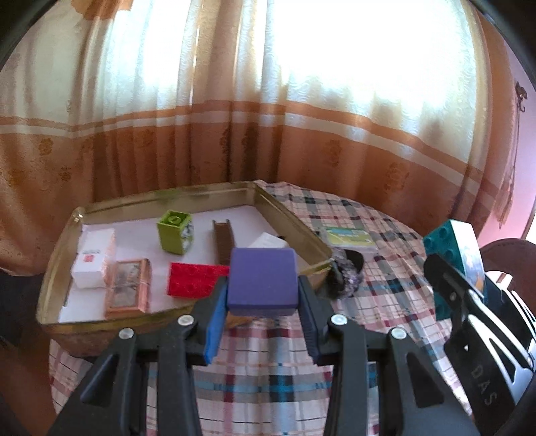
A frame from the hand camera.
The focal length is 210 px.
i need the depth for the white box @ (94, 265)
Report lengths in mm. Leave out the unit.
154
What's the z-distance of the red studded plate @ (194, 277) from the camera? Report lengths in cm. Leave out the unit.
16.9
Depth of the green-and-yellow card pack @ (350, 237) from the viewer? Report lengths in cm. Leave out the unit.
26.8
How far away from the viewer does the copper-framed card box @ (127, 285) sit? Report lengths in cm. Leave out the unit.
15.6
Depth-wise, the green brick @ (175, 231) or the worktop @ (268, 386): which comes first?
worktop
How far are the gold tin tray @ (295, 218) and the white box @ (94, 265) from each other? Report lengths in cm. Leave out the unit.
23.6
